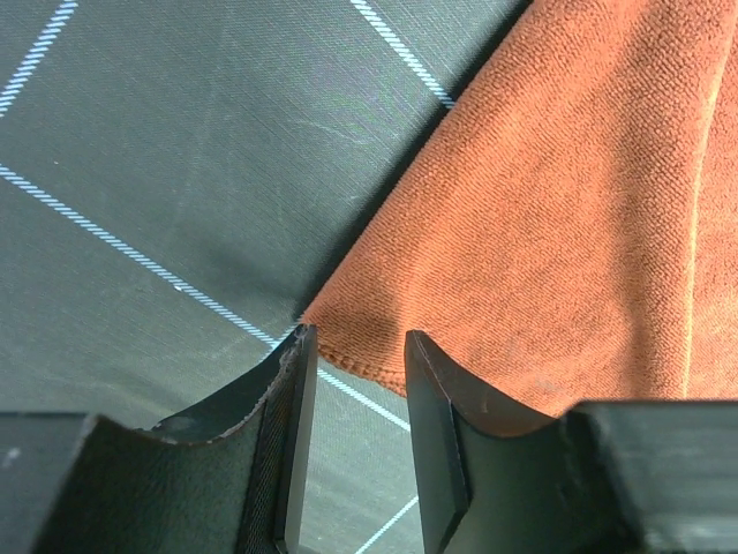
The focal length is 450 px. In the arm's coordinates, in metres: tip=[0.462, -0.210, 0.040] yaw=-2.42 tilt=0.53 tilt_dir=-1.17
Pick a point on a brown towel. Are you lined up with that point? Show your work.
Brown towel: pixel (555, 237)
Where the gripper would land: (353, 315)
Offset right in the picture ≈ 0.076 m
Offset up in the picture ≈ 0.025 m
Picture right, in the arm's axes = (cos(yaw), sin(yaw)) = (cos(-2.42), sin(-2.42)) = (-0.751, -0.661)
Picture up, in the arm's axes = (-sin(yaw), cos(yaw)) = (0.661, -0.751)
Move = offset right · picture right + offset up · picture up = 0.076 · (-0.751, -0.661) + 0.025 · (0.661, -0.751) = (-0.041, -0.069) m
New position = tip + move = (0.462, -0.210) + (-0.041, -0.069) = (0.421, -0.279) m
Distance to move = √((-0.041)² + (-0.069)²) = 0.080 m
Lined up (within 0.02 m)? 0.080 ≥ 0.02, so no
